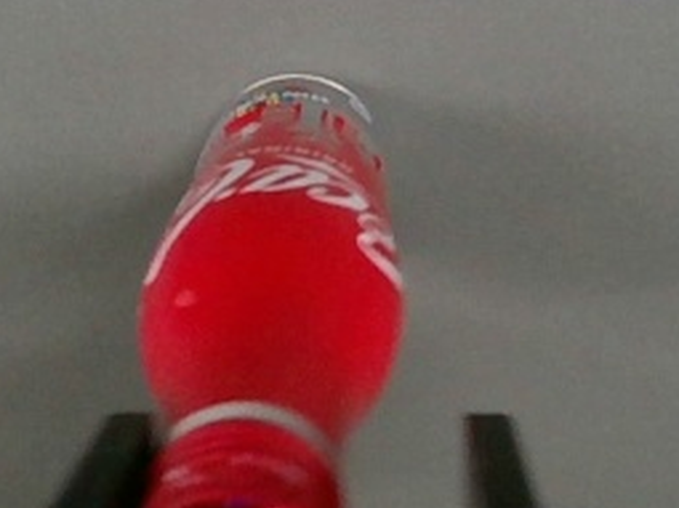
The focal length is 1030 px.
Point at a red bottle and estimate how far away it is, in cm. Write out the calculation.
Location: (275, 283)
Endpoints: (149, 368), (388, 373)
Size in the image = √((388 - 149)² + (373 - 368)²) = 239 px
Actual size ≈ 3.9 cm
Distance = focal length · actual size / size in the image = 1030 · 3.9 / 239 = 16.8 cm
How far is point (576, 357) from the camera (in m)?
0.320
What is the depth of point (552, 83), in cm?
29.8
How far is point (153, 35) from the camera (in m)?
0.292
